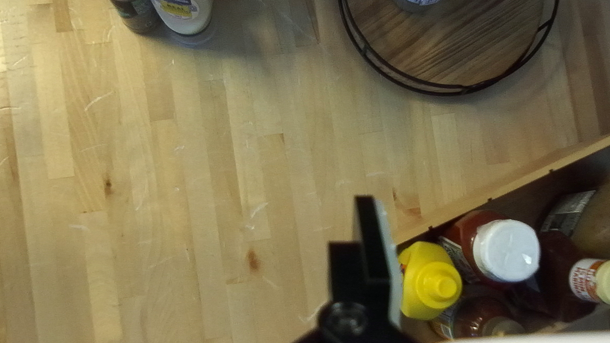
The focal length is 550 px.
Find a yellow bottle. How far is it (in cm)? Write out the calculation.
Position in the image: (431, 292)
Endpoints: (428, 242), (432, 318)
Size in the image = sqrt((432 - 428)^2 + (318 - 242)^2) = 76 px
Actual size ≈ 6.8 cm
Distance from the camera = focal length * actual size / size in the image = 550 * 6.8 / 76 = 49.2 cm
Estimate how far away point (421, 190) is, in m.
0.62
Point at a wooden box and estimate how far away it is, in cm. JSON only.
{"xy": [598, 165], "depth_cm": 54.7}
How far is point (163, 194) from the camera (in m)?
0.59
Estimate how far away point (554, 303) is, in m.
0.49
